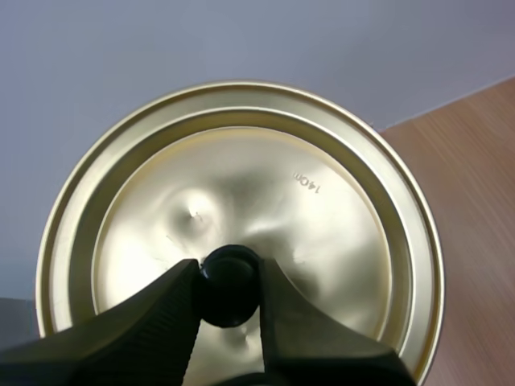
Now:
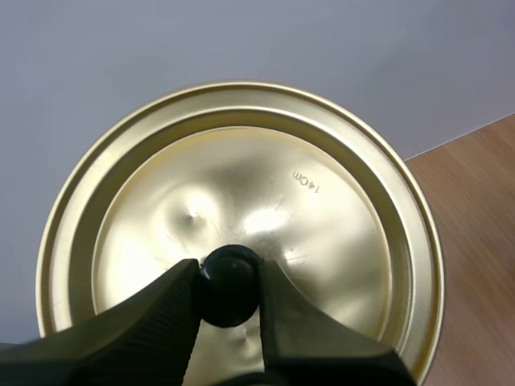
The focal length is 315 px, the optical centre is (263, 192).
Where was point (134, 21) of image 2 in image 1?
out of view
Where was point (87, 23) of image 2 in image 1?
out of view
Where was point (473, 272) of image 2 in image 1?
[488, 236]
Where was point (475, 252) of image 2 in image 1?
[492, 216]
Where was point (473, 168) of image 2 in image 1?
[496, 125]
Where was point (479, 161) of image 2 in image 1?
[503, 117]
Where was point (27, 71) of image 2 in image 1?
out of view
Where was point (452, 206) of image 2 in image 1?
[470, 166]
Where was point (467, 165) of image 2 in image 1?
[489, 122]
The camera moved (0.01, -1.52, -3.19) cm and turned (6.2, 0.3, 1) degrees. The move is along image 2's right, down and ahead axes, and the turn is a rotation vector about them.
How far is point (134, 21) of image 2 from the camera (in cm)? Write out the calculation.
Match in image 1: out of view, so can't triangulate
Depth by eye: about 23.7 cm
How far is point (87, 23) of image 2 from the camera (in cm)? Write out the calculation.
Match in image 1: out of view, so can't triangulate
Depth by eye: about 23.3 cm
